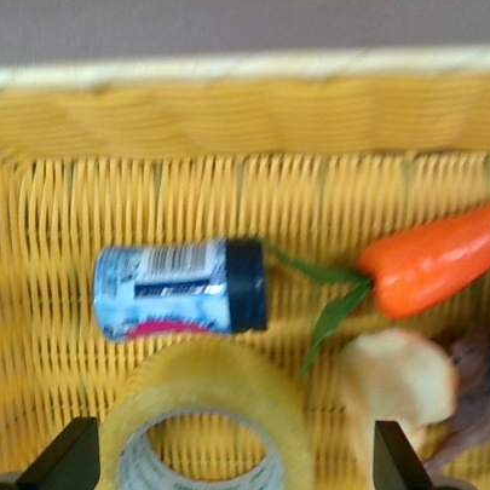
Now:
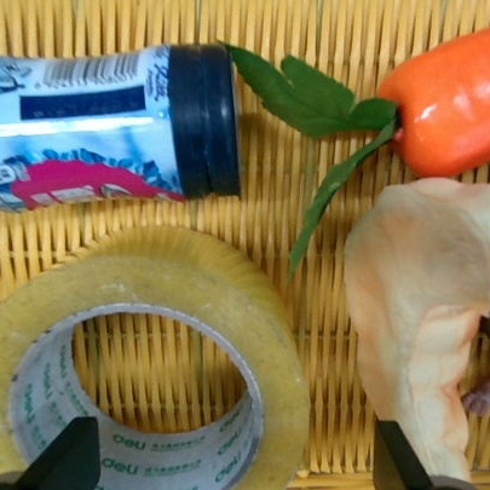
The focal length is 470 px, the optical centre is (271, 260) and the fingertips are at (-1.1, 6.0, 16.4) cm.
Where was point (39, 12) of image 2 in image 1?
[133, 202]
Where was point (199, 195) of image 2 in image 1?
[241, 333]
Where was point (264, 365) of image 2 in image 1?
[283, 446]
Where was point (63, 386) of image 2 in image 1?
[141, 450]
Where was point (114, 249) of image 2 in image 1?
[188, 372]
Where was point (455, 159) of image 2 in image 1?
[410, 308]
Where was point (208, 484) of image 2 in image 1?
out of view
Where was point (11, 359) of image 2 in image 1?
[121, 442]
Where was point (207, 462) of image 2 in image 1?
out of view
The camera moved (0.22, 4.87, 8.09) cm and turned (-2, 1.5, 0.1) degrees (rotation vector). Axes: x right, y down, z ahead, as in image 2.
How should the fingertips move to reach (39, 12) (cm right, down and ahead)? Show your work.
Match in image 1: (133, 202)
Lens distortion: small
Without the rotation = (133, 202) rotated by (2, -1.5, -0.1) degrees = (119, 185)
Disparity in y = 185 - 12 = 173 px
Pixels from centre = 185 - 260 = -75 px
Depth = (focal length * move down - pixels from centre * move ahead) / disparity = (470 * 4.87 - (-75) * 8.09) / 173 = (2288.9 - (-606.75)) / 173 = 2895.65 / 173 = 16.7 cm
Right of the camera: about -8.3 cm
Down from the camera: about -8.9 cm
From the fingertips = (right, down, depth) - fingertips = (-8.3, -8.9, 16.7) - (-1.1, 6.0, 16.4) = (-7.2, -14.9, 0.3) cm
Between the fingers? no
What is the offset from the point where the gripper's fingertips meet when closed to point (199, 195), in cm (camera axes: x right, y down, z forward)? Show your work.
Match in image 1: (241, 333)
Lens distortion: small
Without the rotation = (241, 333) rotated by (2, -1.5, -0.1) degrees = (229, 316)
Disparity in y = 316 - 195 = 121 px
Pixels from centre = 316 - 260 = 56 px
Depth = (focal length * move down - pixels from centre * move ahead) / disparity = (470 * 4.87 - 56 * 8.09) / 121 = (2288.9 - 453.04) / 121 = 1835.86 / 121 = 15.2 cm
Right of the camera = (x - centre x) * depth / focal length = (199 - 271) * 15.2 / 470 = -2.3 cm
Down from the camera = (y - centre y) * depth / focal length = (195 - 260) * 15.2 / 470 = -2.1 cm
From the fingertips = (right, down, depth) - fingertips = (-2.3, -2.1, 15.2) - (-1.1, 6.0, 16.4) = (-1.2, -8.1, -1.2) cm
Between the fingers? no
